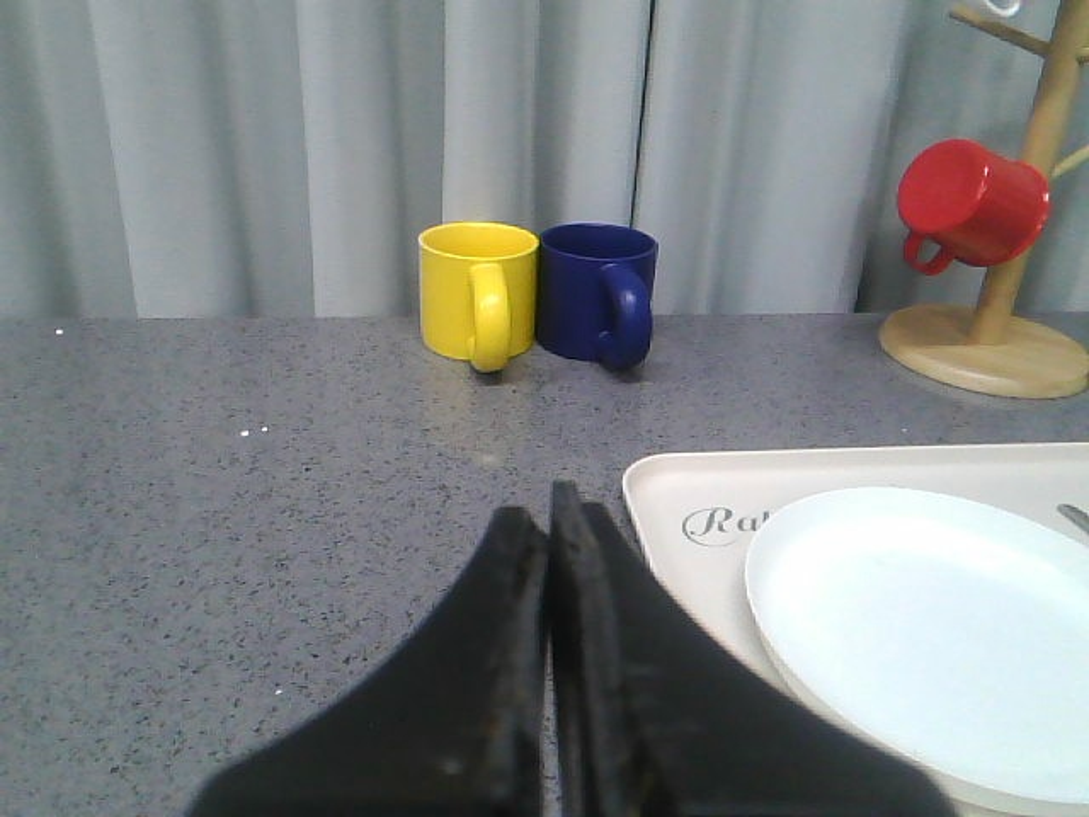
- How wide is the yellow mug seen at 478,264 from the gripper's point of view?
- Approximately 3.3 in.
